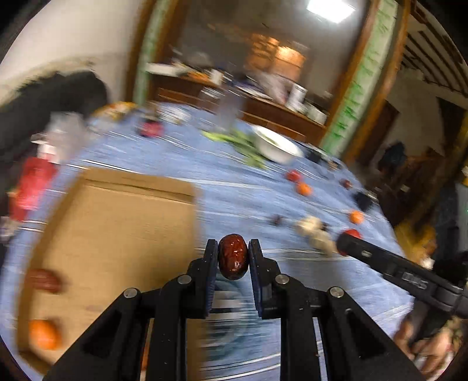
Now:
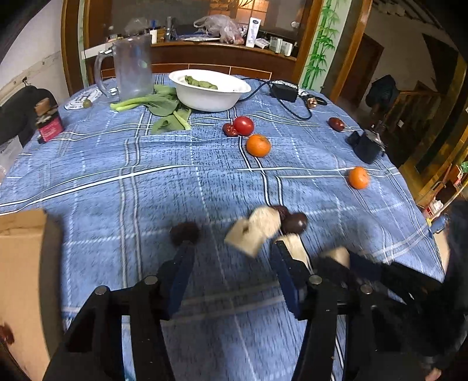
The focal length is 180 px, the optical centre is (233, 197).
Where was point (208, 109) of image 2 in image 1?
[274, 159]
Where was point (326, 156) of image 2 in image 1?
[337, 202]
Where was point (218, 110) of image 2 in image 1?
[279, 162]
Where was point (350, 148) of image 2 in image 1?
[353, 200]
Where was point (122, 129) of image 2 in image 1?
[221, 154]
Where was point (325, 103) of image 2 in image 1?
[341, 168]
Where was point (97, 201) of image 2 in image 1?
[223, 194]
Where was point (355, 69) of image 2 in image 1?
[370, 133]
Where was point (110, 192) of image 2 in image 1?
[231, 192]
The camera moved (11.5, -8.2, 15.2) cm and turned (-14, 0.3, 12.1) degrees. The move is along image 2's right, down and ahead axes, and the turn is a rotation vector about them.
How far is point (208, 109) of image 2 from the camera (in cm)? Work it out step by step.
Same point in image 1: (274, 159)
Lens distortion: too large to triangulate
Estimated depth ≈ 27.5 cm
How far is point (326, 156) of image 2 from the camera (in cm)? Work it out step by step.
Same point in image 1: (337, 202)
Lens distortion: too large to triangulate
Estimated depth ≈ 26.1 cm
